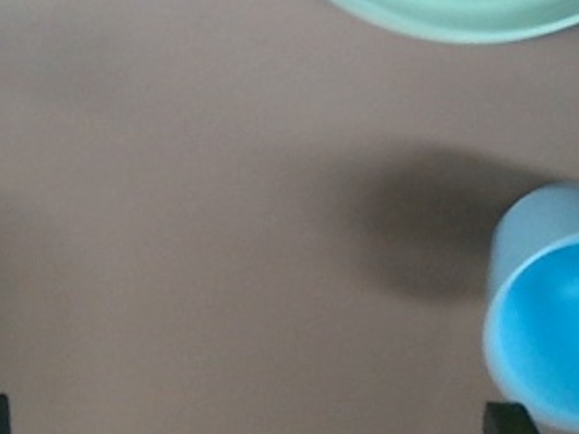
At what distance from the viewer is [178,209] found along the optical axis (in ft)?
1.241

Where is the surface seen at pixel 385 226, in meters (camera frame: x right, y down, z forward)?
(0.044, 0.004, 0.369)

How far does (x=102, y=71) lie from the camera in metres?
0.357

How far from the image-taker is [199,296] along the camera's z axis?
0.394m

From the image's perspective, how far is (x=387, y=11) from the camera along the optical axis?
1.026 ft

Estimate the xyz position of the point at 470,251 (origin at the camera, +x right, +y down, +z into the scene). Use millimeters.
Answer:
(83, 15, 369)

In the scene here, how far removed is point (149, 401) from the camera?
42.1cm

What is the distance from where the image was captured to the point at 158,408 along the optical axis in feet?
1.383

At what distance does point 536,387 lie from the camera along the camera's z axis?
0.309 metres

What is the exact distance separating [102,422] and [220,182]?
15.1 cm

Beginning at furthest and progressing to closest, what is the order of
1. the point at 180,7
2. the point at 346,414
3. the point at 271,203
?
the point at 346,414 → the point at 271,203 → the point at 180,7

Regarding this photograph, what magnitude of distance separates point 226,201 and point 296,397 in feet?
0.356

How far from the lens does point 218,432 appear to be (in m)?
0.423

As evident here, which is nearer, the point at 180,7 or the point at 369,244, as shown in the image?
the point at 180,7

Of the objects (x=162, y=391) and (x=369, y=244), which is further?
(x=162, y=391)

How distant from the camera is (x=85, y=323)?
1.337ft

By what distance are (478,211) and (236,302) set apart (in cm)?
12.3

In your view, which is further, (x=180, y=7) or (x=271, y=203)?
(x=271, y=203)

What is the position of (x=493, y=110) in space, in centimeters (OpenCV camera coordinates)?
(8.8, -4.6, 34.3)

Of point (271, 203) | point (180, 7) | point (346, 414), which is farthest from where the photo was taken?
point (346, 414)

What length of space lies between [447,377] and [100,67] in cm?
22.0

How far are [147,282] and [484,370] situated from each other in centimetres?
16.8

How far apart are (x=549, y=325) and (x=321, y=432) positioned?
0.430 feet
